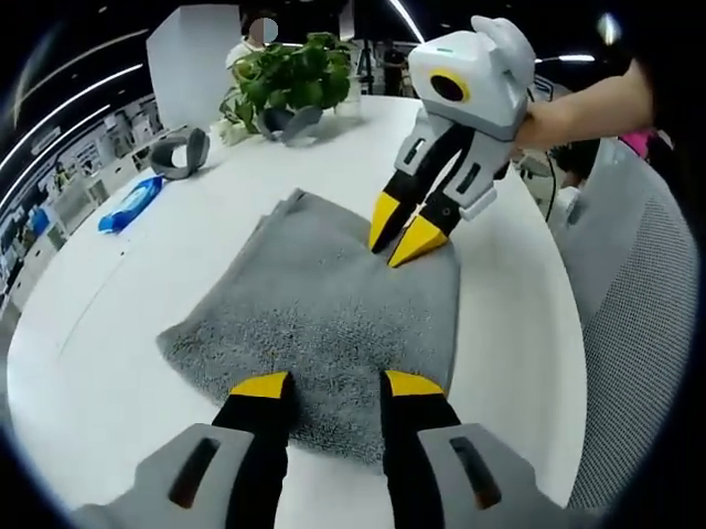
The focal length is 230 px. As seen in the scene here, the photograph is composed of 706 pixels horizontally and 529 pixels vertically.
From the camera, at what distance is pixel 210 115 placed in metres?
2.116

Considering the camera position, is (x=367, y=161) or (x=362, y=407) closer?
(x=362, y=407)

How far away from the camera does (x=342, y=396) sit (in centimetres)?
11.0

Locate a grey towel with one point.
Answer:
(319, 304)

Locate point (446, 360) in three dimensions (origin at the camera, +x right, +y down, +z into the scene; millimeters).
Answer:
(64, 59, 131)

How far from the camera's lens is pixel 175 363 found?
120mm

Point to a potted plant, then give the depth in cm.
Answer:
(292, 72), 39.3 cm

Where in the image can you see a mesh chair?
[640,320]

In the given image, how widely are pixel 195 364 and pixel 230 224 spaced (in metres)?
0.188

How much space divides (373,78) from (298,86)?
1569 millimetres

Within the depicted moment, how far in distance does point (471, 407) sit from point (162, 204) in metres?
0.526

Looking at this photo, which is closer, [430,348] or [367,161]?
[430,348]

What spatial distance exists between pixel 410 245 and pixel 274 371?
0.124 metres

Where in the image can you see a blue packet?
(131,204)

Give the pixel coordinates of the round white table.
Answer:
[111, 342]

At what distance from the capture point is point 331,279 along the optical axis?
6.42 inches

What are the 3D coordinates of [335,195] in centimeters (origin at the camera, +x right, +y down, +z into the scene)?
(-1.2, -9.2, 28.7)

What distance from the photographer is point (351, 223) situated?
0.209 metres

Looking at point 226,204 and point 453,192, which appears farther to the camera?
point 226,204

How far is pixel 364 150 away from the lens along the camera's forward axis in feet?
1.346

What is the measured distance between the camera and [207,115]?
2.099 meters

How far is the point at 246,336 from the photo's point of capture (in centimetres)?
13.0
